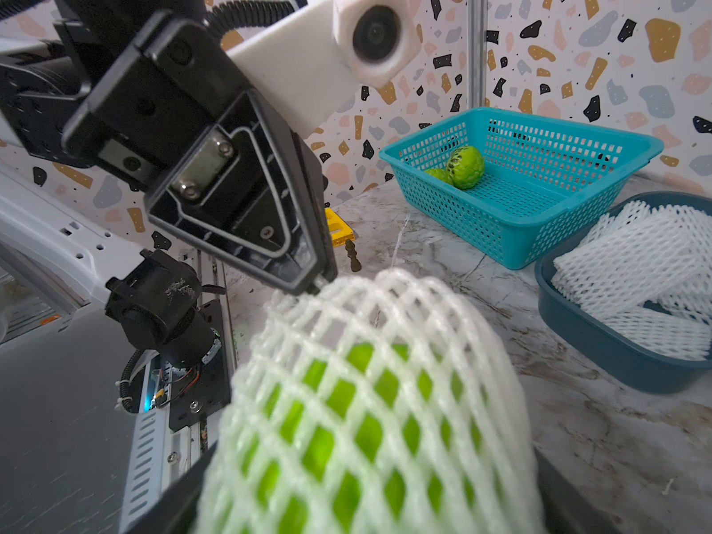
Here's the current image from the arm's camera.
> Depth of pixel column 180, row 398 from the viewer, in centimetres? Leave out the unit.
39
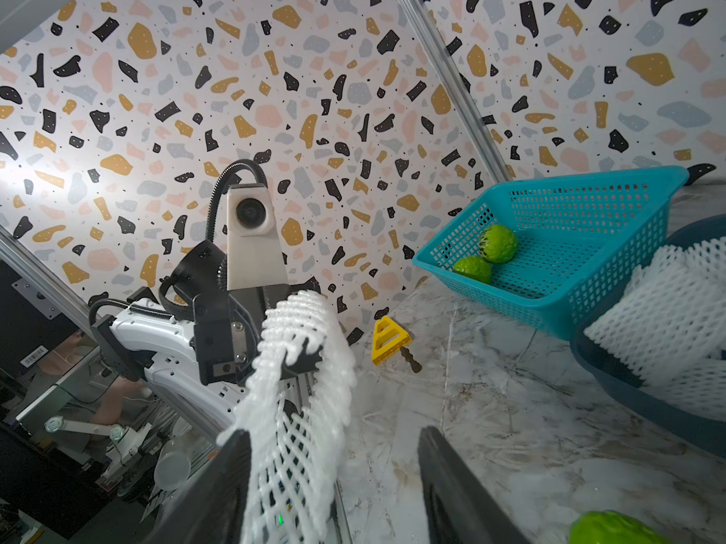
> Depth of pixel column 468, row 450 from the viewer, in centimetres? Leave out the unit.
42
